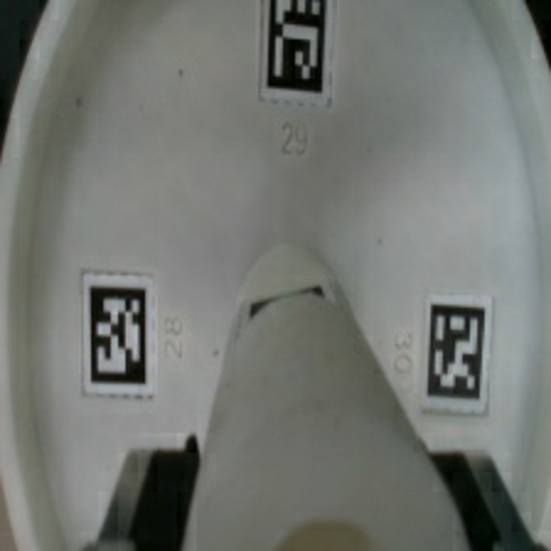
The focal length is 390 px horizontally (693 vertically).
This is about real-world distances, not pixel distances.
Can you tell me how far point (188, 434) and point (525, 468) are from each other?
12.9cm

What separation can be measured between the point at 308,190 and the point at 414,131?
4.1 cm

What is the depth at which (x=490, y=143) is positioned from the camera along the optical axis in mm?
144

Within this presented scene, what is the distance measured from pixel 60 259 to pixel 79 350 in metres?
0.020

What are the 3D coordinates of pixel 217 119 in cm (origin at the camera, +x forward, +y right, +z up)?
(14.0, -2.2, 3.1)

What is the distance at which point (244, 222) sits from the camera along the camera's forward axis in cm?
14.3

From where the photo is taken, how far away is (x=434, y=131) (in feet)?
0.470

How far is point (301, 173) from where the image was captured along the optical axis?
14.3 centimetres

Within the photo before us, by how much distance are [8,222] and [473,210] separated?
16.2 centimetres

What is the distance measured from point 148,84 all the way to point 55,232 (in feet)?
0.148

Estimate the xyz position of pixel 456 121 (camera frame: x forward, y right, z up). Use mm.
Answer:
(143, 65, 31)

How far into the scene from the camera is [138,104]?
0.139 meters

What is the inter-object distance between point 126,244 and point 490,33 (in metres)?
0.138

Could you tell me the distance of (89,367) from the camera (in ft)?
0.474

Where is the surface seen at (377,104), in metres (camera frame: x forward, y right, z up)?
(0.142, 0.036, 0.034)

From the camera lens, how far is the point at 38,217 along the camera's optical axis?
0.138 m

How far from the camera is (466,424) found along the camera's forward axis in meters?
0.150

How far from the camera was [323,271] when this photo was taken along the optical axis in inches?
5.23
